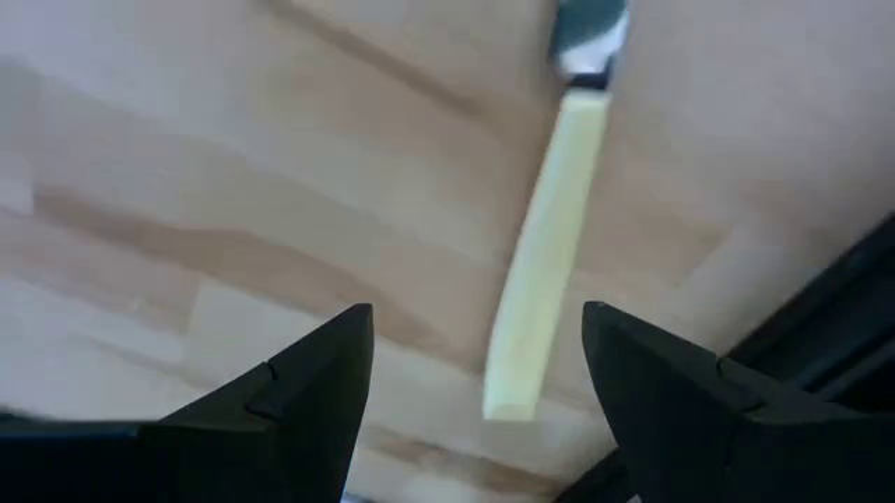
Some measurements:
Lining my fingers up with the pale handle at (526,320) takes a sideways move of 1.5 cm to the right.
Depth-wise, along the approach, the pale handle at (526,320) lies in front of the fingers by 3.0 cm.
